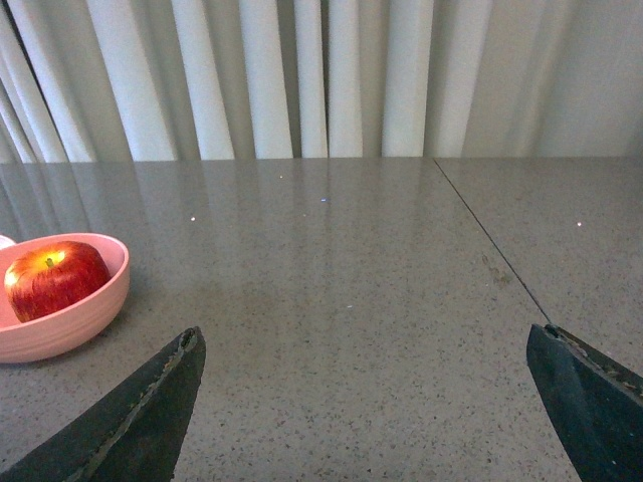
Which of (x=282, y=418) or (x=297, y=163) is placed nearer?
(x=282, y=418)

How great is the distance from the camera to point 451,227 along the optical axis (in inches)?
19.99

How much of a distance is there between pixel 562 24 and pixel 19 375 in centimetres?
86.0

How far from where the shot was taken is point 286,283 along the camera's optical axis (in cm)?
40.7

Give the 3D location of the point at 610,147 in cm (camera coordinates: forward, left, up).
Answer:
(75.5, -55.0, 18.9)

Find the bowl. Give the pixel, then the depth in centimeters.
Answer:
(61,321), 28.8 centimeters

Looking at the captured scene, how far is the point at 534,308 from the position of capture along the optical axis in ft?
1.198

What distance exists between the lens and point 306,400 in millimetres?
282

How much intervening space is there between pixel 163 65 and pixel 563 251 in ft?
2.225

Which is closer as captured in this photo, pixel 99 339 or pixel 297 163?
pixel 99 339

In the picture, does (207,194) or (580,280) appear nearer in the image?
(580,280)

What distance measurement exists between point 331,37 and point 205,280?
46.4 centimetres

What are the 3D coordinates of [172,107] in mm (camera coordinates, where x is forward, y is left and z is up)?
(730, 274, 253)

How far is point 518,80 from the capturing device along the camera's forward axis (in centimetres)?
70.3

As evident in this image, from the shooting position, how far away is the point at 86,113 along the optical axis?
72.8cm

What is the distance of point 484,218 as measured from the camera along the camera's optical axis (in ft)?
1.737

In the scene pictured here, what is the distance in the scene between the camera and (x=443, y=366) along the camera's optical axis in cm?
30.6

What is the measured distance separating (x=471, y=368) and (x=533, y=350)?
0.746 feet
